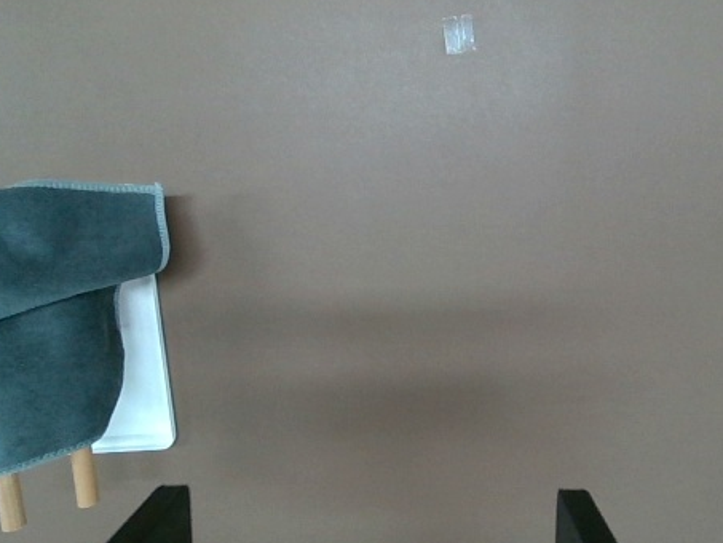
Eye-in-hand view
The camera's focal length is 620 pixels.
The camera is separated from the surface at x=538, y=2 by 49.4 cm.
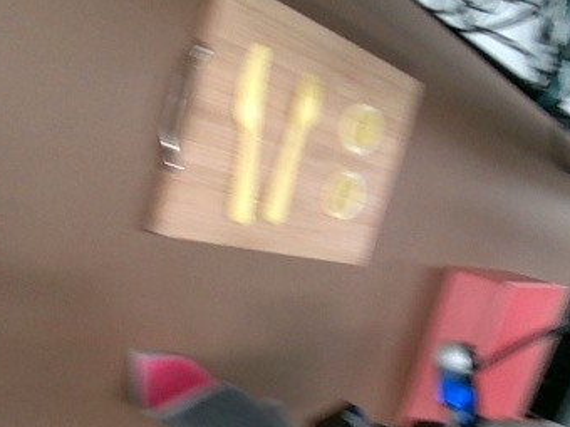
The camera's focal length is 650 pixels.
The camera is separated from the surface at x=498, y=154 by 107.0 cm.
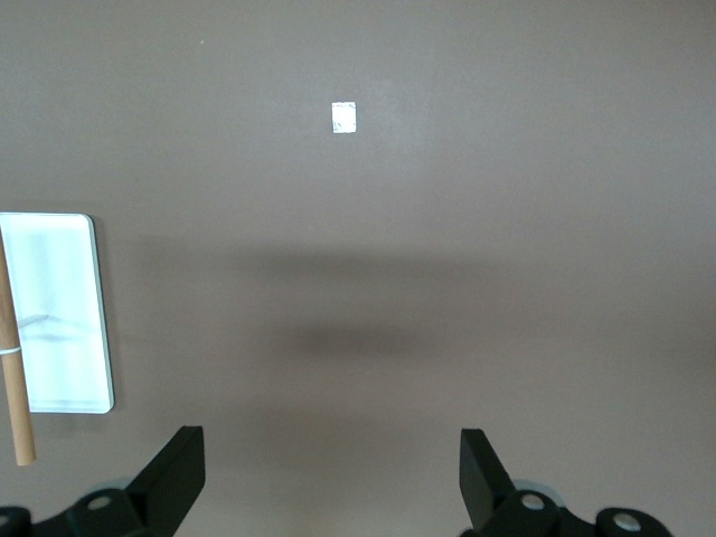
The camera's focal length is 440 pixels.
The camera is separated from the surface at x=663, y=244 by 47.7 cm.
